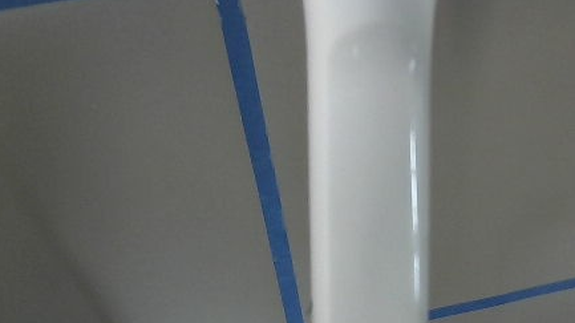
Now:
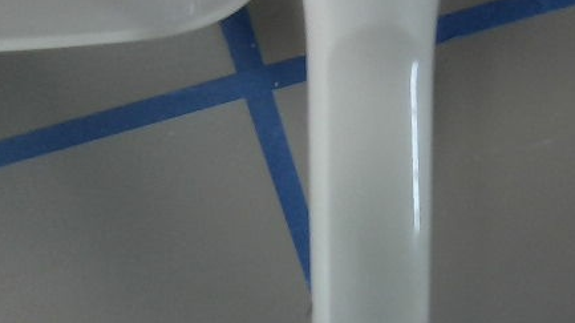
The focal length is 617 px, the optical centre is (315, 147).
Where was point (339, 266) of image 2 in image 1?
moved
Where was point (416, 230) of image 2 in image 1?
moved
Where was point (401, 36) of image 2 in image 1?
moved
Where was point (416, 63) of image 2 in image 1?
moved
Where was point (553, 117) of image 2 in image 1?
out of view
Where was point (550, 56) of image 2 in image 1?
out of view
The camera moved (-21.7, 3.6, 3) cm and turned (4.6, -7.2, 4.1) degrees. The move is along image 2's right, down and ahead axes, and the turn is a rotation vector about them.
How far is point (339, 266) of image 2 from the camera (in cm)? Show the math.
Same point in image 1: it moved, so can't triangulate
Depth by eye ≈ 11.8 cm
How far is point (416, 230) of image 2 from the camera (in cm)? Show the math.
Same point in image 1: it moved, so can't triangulate
Depth by eye ≈ 11.8 cm
